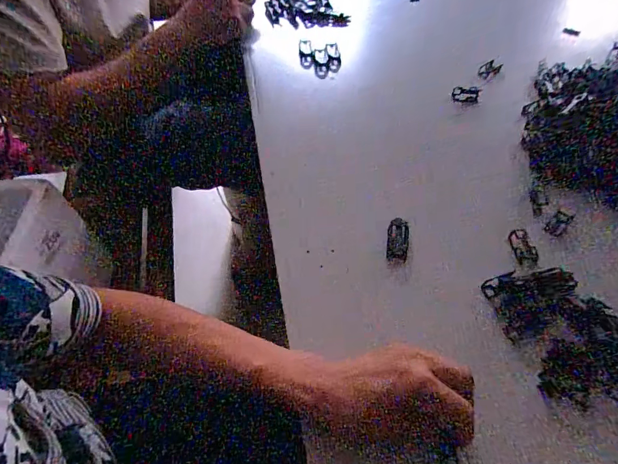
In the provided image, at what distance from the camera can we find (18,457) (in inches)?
8.17

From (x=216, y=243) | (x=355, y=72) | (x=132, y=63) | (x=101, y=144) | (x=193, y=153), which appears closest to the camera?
(x=132, y=63)

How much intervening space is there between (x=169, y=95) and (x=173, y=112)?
0.029 metres

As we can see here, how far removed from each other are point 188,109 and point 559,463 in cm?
68.3

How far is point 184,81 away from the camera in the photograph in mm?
642

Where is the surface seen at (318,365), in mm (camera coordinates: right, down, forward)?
(8, 108, 307)

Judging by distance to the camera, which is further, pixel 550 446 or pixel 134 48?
pixel 134 48

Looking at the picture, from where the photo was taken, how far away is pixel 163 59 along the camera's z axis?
24.48 inches

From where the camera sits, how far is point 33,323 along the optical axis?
0.254 metres

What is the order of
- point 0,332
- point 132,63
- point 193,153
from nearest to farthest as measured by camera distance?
point 0,332
point 132,63
point 193,153

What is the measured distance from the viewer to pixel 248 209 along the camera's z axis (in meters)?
1.004

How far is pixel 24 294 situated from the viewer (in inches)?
10.04

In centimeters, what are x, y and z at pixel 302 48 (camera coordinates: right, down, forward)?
(-1.1, -32.4, 66.5)

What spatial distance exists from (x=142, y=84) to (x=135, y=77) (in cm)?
1.4

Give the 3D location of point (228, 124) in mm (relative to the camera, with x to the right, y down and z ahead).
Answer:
(-152, -203, 710)

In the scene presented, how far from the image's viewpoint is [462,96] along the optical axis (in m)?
0.586

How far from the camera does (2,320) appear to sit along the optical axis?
23.6cm

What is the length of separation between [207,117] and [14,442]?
57.8 cm

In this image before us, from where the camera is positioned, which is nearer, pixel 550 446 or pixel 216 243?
pixel 550 446

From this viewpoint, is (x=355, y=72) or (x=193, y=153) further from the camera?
(x=355, y=72)

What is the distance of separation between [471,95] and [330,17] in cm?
33.7

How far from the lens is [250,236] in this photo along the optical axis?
1033mm

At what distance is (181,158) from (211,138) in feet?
0.226
